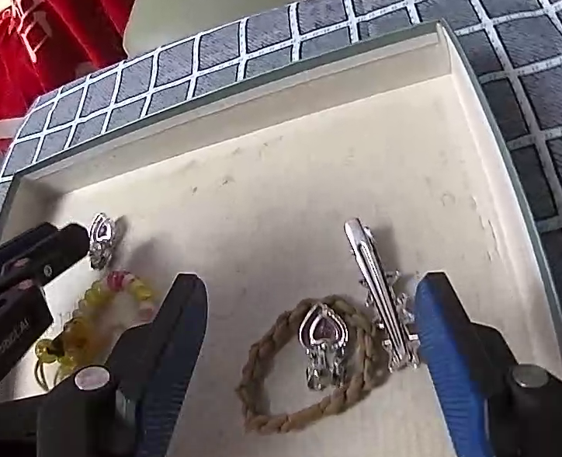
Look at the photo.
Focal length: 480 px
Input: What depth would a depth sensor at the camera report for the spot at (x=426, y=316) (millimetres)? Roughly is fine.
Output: 108 millimetres
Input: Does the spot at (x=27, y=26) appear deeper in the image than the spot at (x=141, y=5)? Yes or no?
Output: yes
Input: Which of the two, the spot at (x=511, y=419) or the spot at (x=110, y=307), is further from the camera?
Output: the spot at (x=110, y=307)
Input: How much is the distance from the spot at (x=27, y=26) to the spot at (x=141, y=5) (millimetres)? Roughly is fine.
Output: 281 millimetres
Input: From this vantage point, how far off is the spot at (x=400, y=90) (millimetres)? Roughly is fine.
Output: 231 millimetres
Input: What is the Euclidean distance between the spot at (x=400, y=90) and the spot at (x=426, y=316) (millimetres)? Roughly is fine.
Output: 155 millimetres
